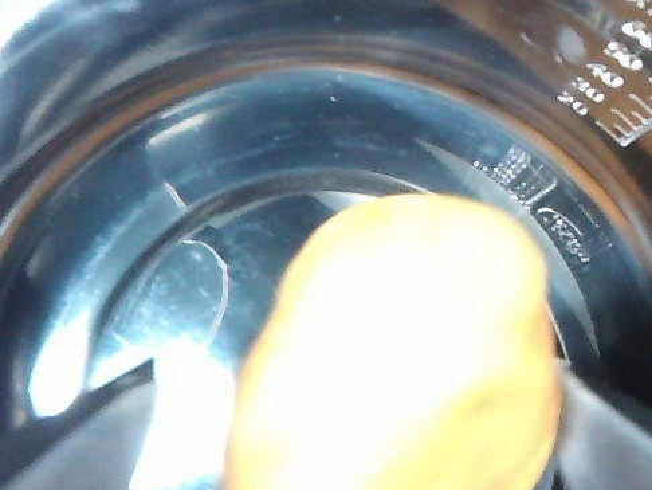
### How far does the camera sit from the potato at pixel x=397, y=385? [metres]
0.097 m

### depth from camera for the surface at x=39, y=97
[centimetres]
11.8 cm

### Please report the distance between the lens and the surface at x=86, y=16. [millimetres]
106 mm

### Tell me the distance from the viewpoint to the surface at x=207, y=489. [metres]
0.169 m

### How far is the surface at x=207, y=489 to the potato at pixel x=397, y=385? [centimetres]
9.5 cm

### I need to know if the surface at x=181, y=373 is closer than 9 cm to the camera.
Nope

